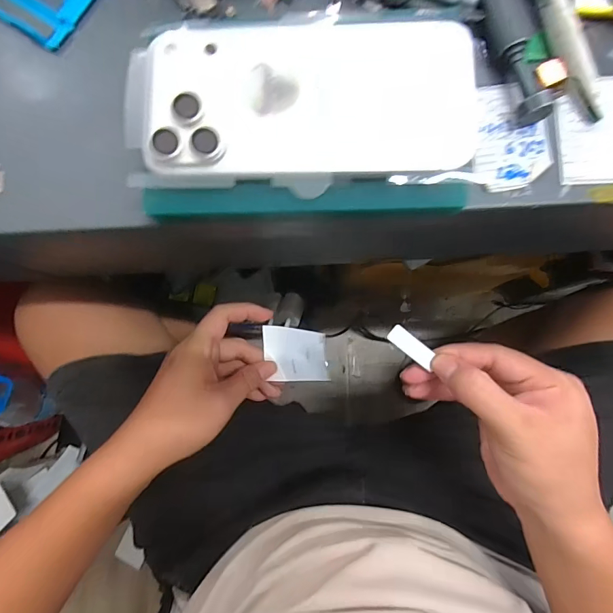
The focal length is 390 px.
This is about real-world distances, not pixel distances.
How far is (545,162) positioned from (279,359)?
265mm

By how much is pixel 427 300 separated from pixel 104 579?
3.222ft

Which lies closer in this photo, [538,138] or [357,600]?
[538,138]

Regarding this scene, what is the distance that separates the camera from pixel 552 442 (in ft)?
0.798

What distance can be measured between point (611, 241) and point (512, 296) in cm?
36.0

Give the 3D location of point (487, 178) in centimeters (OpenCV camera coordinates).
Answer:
(9.8, -6.9, 21.1)

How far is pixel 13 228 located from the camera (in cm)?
21.8

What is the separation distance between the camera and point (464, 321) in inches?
36.26

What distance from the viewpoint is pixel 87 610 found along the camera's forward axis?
890 millimetres

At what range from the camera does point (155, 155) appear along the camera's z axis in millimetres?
190

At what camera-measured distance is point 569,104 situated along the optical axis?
0.693 ft

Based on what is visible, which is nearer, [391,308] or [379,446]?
[379,446]

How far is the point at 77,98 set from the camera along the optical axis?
22.9cm

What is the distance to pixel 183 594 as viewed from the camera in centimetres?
36.4

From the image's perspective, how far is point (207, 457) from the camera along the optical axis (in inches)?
16.24

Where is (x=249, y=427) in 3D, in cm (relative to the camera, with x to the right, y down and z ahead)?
(-6.8, 14.5, 46.6)

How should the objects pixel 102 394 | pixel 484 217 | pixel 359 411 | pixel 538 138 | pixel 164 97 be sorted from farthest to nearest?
pixel 359 411 → pixel 484 217 → pixel 102 394 → pixel 538 138 → pixel 164 97

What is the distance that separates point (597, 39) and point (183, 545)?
1.658 ft

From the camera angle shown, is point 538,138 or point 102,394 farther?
point 102,394

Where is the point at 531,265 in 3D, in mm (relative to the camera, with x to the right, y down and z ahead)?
(354, -65, 611)

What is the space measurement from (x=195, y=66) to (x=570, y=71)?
0.196m

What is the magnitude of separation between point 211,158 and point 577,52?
0.651ft

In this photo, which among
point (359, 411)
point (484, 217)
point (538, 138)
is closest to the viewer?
point (538, 138)
